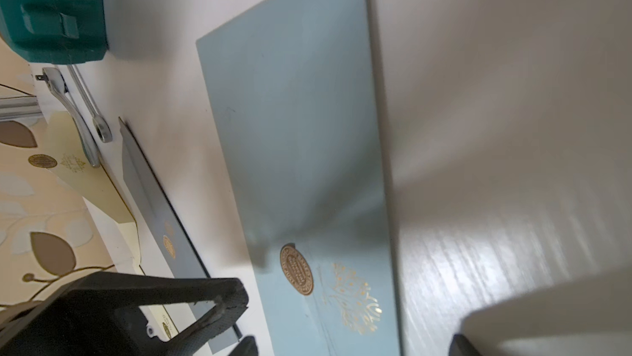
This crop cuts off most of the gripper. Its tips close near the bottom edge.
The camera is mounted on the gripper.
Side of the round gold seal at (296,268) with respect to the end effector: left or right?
left
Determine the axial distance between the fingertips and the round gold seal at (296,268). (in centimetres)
Something like 5.7 centimetres.
